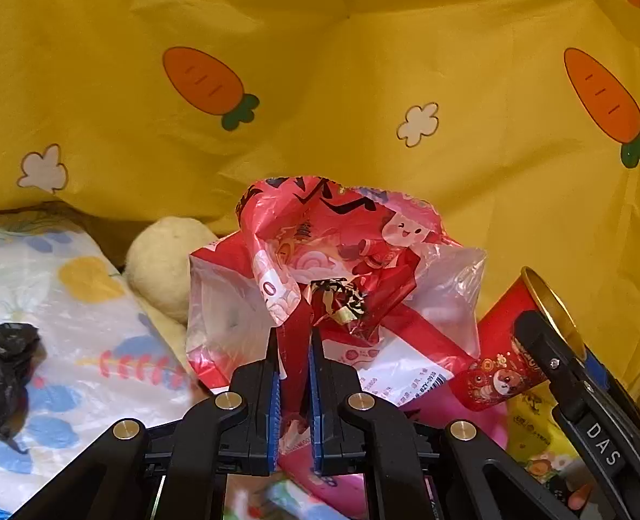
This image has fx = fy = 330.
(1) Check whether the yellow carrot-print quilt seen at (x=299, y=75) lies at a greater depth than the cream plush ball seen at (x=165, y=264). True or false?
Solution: True
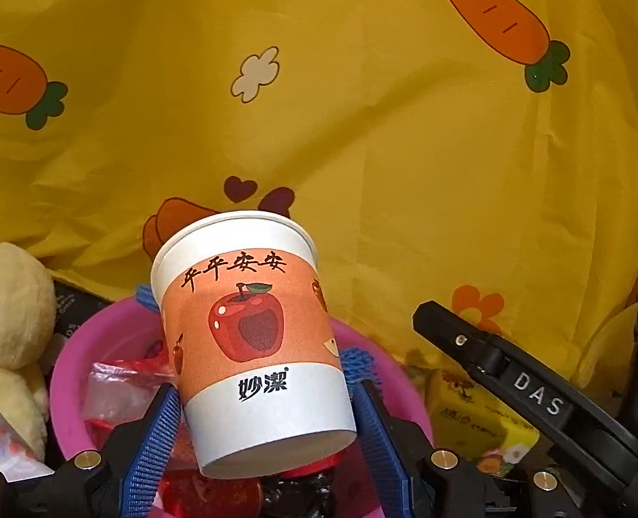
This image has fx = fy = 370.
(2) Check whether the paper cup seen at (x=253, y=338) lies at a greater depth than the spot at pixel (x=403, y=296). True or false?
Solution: False
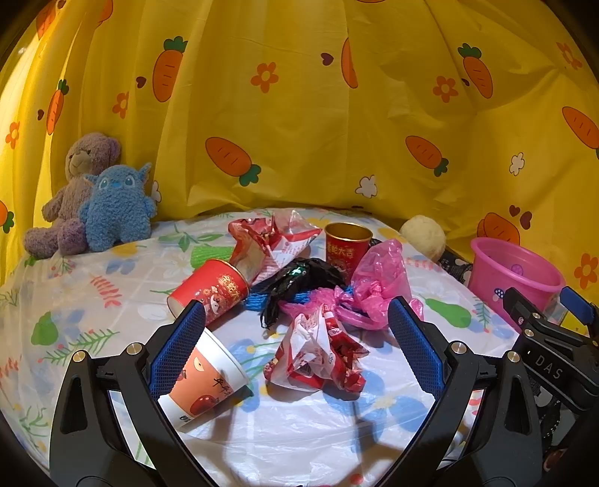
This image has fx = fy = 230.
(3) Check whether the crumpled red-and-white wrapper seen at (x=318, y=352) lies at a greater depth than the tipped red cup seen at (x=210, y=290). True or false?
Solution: False
